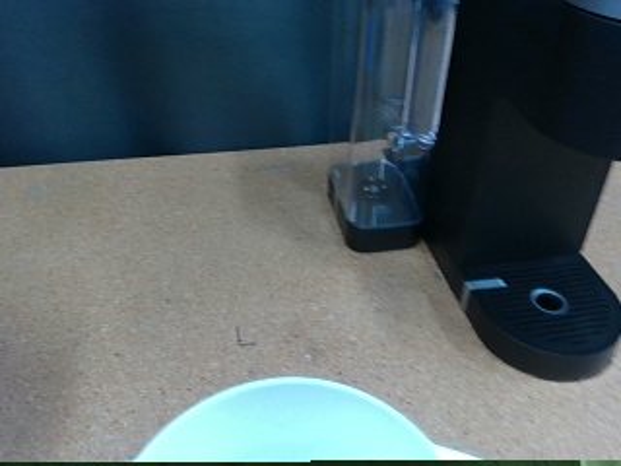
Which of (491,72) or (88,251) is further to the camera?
(88,251)

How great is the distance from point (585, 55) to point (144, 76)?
1.591ft

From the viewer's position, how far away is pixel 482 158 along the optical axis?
45.5 cm

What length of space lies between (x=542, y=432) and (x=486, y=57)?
270mm

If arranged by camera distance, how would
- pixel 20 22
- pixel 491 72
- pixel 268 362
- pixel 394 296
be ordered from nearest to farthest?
1. pixel 491 72
2. pixel 268 362
3. pixel 394 296
4. pixel 20 22

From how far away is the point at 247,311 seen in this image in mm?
513

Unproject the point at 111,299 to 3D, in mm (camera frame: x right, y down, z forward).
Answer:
(-182, 59, 521)

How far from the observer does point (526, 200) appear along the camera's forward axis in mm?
488

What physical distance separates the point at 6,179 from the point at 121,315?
0.884 feet

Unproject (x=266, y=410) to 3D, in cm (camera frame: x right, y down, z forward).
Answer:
(-1.3, 4.4, 14.7)

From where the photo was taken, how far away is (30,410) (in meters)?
0.431

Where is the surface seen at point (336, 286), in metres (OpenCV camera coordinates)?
(0.015, 0.049, 0.542)

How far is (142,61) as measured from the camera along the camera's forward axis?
0.655 meters

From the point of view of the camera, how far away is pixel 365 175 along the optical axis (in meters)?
0.532

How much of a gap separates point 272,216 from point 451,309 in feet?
0.692

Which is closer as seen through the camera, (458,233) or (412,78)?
(412,78)

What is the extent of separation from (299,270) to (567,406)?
24.9 centimetres

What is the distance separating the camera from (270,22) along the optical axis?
25.56 inches

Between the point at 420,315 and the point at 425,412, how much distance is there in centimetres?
9.8

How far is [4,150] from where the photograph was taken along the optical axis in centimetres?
69.2

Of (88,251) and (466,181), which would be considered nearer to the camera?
(466,181)

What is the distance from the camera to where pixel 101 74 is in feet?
2.160

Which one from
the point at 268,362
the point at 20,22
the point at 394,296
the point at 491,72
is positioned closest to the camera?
the point at 491,72
